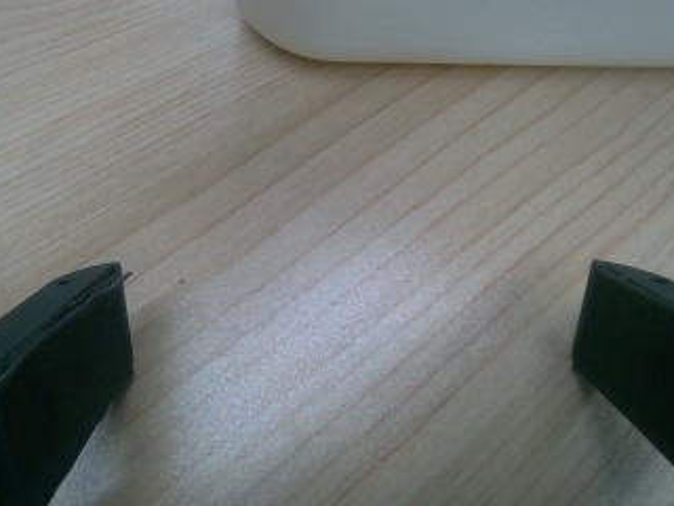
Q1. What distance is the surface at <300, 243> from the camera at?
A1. ~0.108 m

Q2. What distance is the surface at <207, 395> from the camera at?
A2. ~0.092 m

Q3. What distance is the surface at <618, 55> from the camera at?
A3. ~0.142 m

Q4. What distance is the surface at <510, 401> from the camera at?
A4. ~0.095 m

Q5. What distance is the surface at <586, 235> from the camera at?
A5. ~0.114 m

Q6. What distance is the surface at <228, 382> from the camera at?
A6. ~0.093 m

